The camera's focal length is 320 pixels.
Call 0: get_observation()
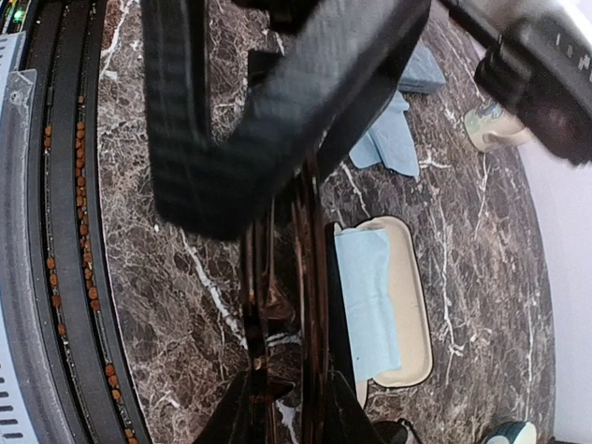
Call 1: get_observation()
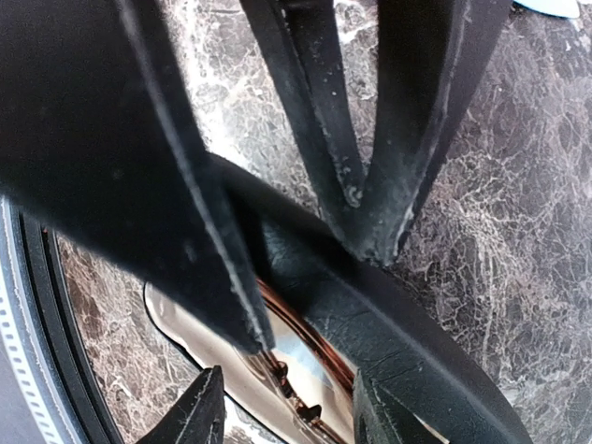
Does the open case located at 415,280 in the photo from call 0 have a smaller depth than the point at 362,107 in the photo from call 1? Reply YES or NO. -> NO
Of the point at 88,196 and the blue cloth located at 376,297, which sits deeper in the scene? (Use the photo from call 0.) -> blue cloth located at 376,297
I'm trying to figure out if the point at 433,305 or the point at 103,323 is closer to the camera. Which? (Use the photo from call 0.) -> point at 103,323
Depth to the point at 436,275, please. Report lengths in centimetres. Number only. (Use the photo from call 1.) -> 12.7
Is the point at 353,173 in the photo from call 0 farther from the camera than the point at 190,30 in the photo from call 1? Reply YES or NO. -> YES
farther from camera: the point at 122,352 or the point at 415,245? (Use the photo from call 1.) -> point at 122,352
